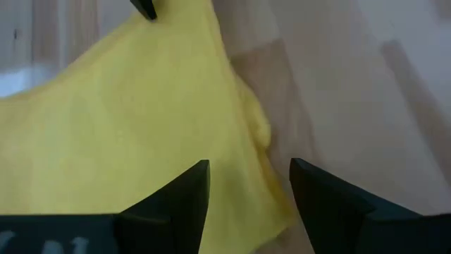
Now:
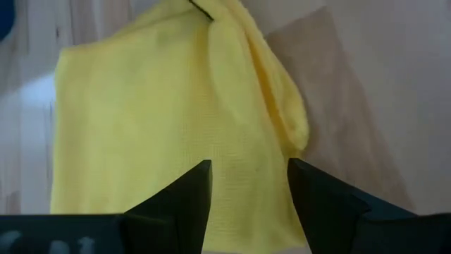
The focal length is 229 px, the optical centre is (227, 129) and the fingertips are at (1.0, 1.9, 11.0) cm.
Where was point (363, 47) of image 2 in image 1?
[311, 79]
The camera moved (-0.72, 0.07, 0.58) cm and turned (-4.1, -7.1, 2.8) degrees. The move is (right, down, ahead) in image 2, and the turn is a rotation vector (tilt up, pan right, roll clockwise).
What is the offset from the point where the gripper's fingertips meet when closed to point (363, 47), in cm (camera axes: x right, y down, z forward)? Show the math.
In image 1: (311, 79)
Lens distortion: small, but the shift is too small to rely on once the turn is undone
Depth by eye ≈ 11.4 cm
Right of the camera = (x - centre x) · depth / focal length = (363 - 227) · 11.4 / 229 = 6.8 cm
Down from the camera = (y - centre y) · depth / focal length = (47 - 129) · 11.4 / 229 = -4.1 cm
From the fingertips = (right, down, depth) - fingertips = (6.8, -4.1, 11.4) - (1.0, 1.9, 11.0) = (5.8, -6.0, 0.4) cm
Between the fingers? no
